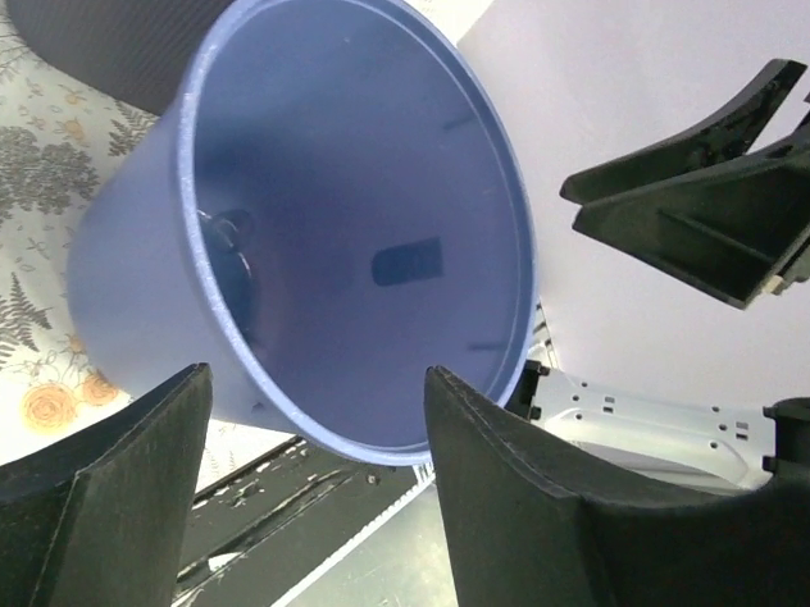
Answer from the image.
Q1. How far should the hand move laterally to line up with the bucket at 303,254, in centimeters?
A1. 2.0 to the left

Q2. How much reach is still needed along the approach axis to get level with the bucket at 303,254, in centimeters? Digits only.
A2. 27.7

